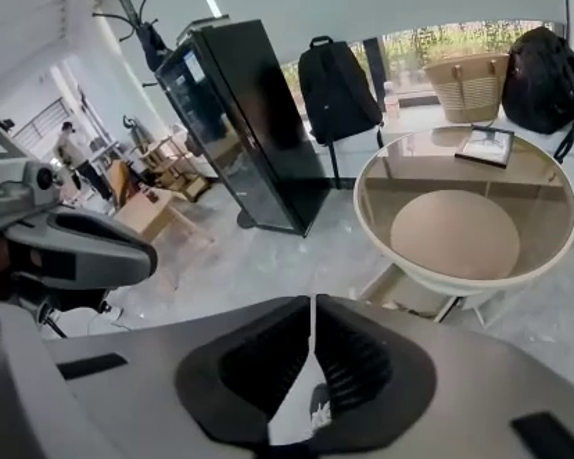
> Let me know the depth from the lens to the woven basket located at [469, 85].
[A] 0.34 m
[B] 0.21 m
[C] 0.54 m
[C]
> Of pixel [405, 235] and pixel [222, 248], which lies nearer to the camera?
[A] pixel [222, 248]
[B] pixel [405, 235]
[B]
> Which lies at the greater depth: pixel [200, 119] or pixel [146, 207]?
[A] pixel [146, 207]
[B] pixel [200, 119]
[A]
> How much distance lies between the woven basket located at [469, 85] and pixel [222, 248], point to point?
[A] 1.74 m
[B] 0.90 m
[A]
